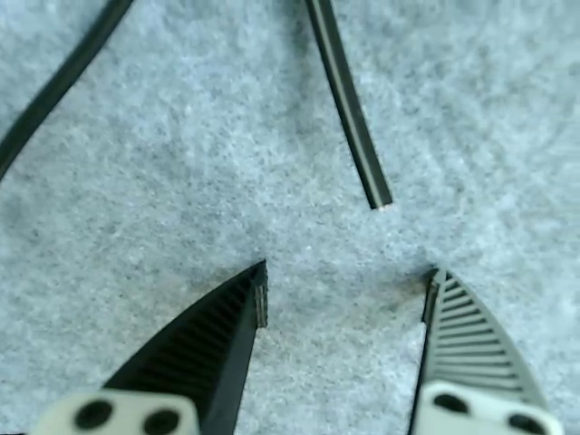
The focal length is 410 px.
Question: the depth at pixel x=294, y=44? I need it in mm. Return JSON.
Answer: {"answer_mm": 88}

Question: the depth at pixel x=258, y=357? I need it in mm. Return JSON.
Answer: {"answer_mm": 143}

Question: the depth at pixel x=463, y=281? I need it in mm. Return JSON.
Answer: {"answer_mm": 117}

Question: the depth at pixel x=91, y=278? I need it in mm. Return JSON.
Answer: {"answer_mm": 129}

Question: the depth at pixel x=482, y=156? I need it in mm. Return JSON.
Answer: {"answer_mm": 97}

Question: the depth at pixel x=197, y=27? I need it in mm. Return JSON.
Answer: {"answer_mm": 88}

